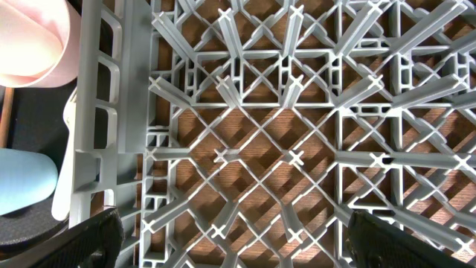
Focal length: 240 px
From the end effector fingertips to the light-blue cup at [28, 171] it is 10.6in.
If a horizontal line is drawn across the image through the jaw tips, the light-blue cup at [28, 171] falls above it.
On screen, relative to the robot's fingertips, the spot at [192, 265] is lower.
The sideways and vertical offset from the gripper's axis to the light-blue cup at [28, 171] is 8.6in left and 2.7in down.
